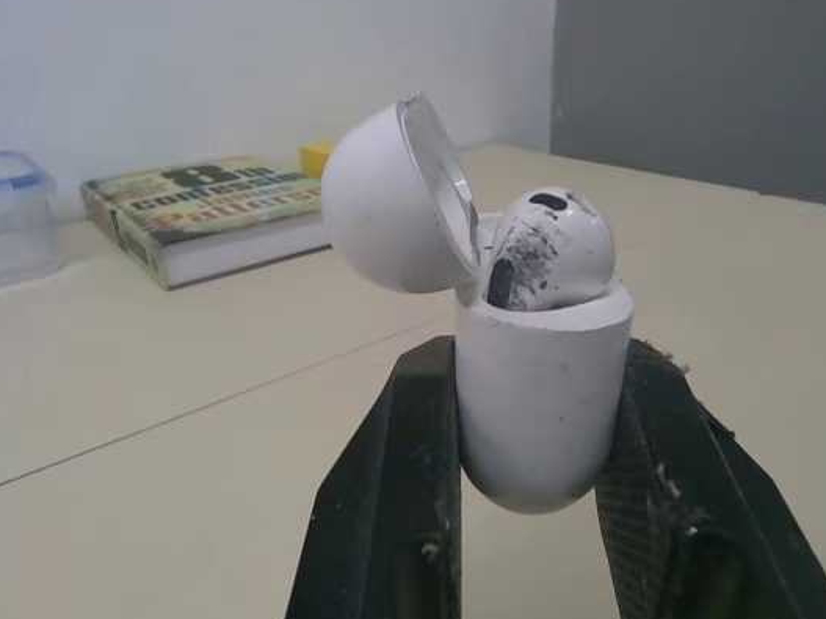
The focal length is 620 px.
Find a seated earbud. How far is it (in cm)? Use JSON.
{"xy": [554, 242], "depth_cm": 6.6}
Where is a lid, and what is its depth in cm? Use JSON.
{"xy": [400, 217], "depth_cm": 6.3}
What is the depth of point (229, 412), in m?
0.28
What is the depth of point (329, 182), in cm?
6.7
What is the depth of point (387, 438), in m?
0.07
